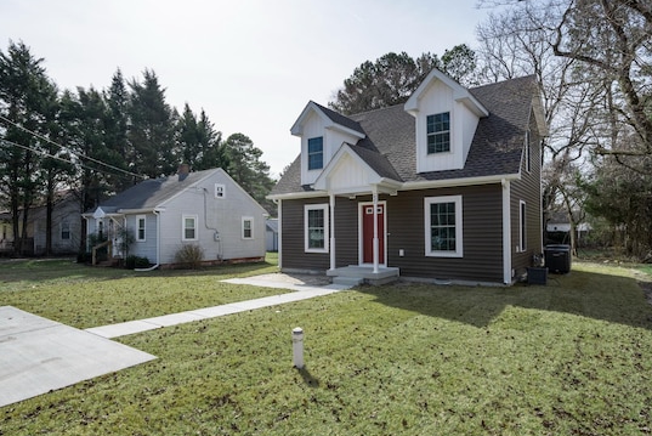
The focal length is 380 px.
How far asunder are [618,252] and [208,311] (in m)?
21.9

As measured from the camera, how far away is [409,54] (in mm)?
29442

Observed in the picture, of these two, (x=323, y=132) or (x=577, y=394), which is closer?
(x=577, y=394)

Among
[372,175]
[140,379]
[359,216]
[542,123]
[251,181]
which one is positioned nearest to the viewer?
[140,379]

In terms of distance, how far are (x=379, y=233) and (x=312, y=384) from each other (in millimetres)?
8894

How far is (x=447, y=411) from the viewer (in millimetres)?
3477

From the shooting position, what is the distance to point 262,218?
76.3 ft

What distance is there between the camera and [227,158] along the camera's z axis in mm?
33750

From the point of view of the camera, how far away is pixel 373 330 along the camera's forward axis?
6.08 meters

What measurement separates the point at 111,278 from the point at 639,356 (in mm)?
14883

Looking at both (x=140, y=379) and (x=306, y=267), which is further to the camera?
(x=306, y=267)

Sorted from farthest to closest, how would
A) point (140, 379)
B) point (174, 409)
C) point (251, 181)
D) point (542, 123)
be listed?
point (251, 181) > point (542, 123) > point (140, 379) > point (174, 409)

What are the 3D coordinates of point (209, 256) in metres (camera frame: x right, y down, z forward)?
(-6.33, 2.11, 20.12)

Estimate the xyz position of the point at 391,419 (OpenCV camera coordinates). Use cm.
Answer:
(57, 178, 331)

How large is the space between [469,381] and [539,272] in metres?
8.35

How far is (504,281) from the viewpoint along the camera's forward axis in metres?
10.5

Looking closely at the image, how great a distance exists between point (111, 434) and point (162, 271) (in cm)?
1506

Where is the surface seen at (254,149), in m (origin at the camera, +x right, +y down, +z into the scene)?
(-8.42, -7.91, 43.87)

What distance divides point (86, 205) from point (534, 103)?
94.3ft

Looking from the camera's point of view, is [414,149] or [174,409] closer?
[174,409]

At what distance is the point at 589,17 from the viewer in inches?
294

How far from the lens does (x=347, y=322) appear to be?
261 inches

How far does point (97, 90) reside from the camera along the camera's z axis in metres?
30.4
